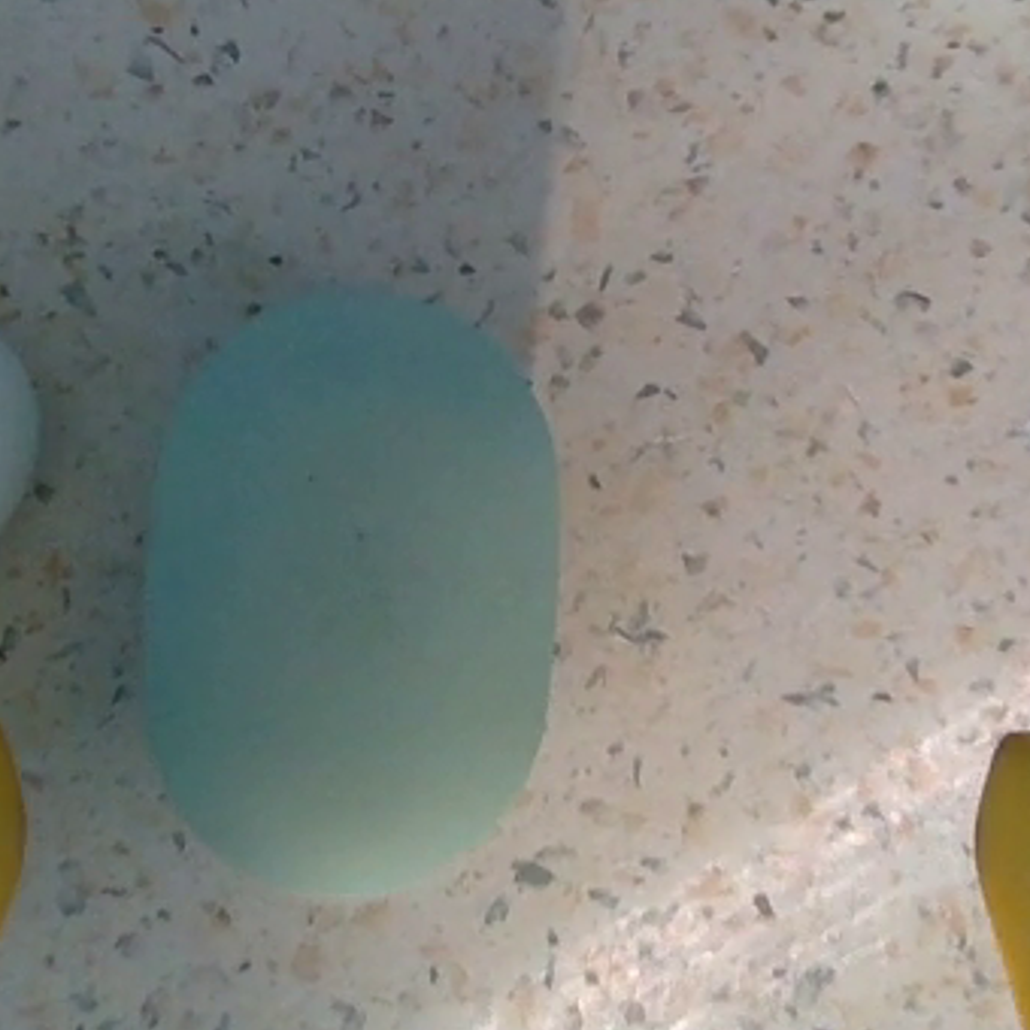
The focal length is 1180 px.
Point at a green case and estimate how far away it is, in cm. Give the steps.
Pixel: (349, 589)
Edge pixels: (336, 893), (365, 285)
Apparent size = √((365 - 336)² + (893 - 285)²) = 609 px
Real size ≈ 5.9 cm
Distance from the camera = focal length · real size / apparent size = 1180 · 5.9 / 609 = 11.4 cm
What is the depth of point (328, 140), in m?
0.140
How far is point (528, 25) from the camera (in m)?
0.143
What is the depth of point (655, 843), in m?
0.143
